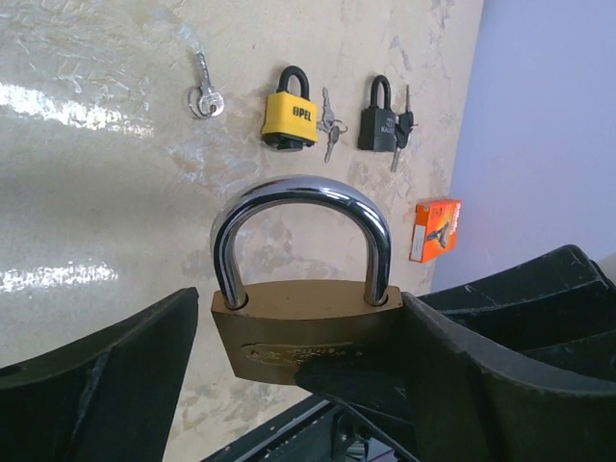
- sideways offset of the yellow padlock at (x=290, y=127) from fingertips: 0.4 inches left
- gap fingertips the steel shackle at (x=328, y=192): 2.4 inches
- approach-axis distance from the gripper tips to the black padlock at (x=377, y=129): 11.6 inches
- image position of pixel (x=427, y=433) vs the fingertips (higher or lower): lower
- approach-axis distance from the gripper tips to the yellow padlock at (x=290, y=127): 7.4 inches
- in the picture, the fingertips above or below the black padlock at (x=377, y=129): below
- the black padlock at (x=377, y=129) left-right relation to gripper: right
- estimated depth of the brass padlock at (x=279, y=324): 5.0 inches
